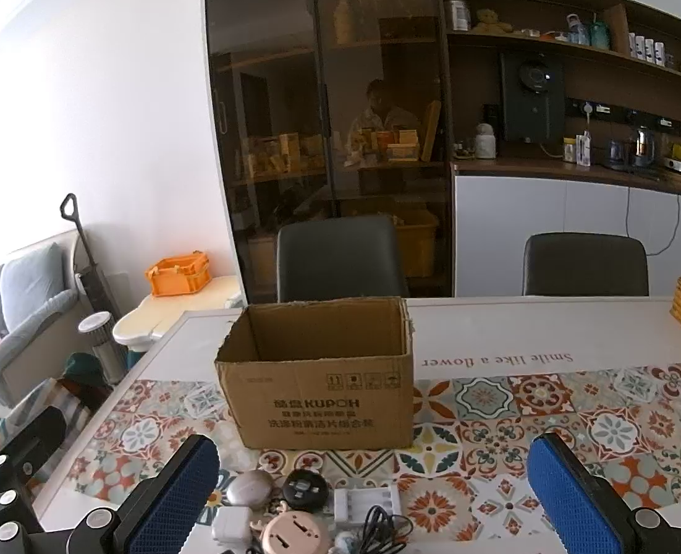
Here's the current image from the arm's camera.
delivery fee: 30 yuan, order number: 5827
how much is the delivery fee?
30 yuan
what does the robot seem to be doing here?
it looks like it's about to pack the small items into the cardboard box.
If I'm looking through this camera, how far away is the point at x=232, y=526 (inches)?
13.2 inches.
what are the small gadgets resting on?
a table with a patterned tile-style covering
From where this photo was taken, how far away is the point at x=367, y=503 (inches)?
14.5 inches.
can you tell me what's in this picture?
an open cardboard box sits on a table with a colourful patterned covering, with a few small gadgets and a black cable in front of it and chairs, a glass cabinet and shelves behind.
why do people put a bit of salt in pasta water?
it seasons the pasta while it cooks so it tastes better.
